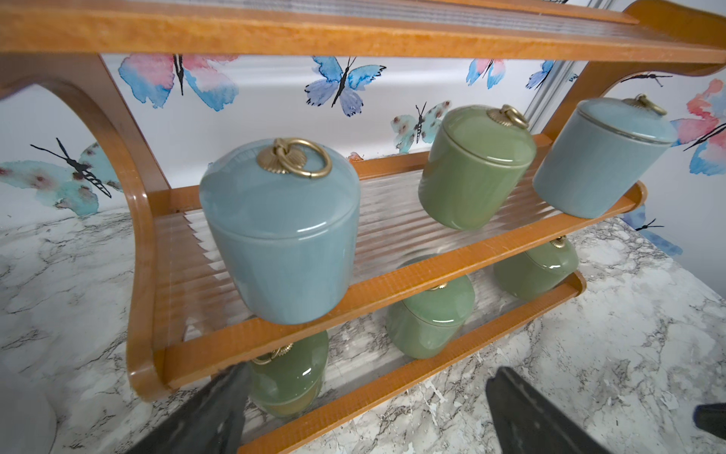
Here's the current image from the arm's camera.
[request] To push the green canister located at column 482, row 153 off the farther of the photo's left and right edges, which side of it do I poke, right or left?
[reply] right
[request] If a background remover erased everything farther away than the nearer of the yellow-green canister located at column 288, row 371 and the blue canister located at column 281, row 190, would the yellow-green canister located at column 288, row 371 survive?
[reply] no
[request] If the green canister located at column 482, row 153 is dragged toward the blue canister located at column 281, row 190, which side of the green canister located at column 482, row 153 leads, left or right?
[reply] left
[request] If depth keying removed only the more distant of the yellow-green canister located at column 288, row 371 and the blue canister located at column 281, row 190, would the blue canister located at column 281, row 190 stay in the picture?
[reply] yes
